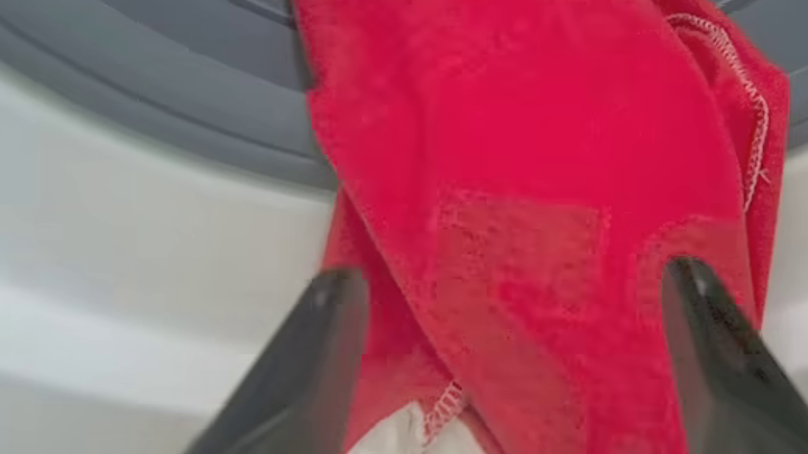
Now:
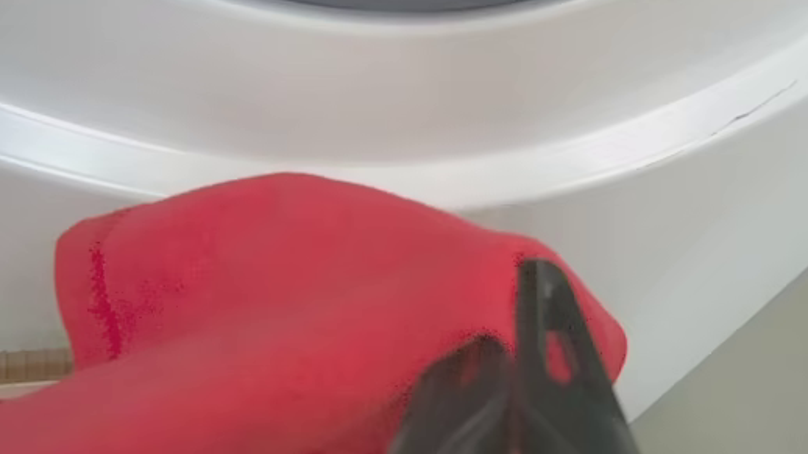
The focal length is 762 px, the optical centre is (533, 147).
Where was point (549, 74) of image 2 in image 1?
out of view
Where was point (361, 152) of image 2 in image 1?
hidden
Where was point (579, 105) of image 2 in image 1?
out of view
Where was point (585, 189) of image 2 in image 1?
out of view
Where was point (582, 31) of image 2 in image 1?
out of view
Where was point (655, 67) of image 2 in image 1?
out of view
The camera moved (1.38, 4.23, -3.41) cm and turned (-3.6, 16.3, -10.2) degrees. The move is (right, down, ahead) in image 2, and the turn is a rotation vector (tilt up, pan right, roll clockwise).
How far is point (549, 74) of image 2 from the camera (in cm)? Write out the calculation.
Same point in image 1: out of view, so can't triangulate
Estimated depth ≈ 27.6 cm
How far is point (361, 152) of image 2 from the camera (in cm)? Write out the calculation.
Same point in image 1: hidden, so can't triangulate
Estimated depth ≈ 28.0 cm
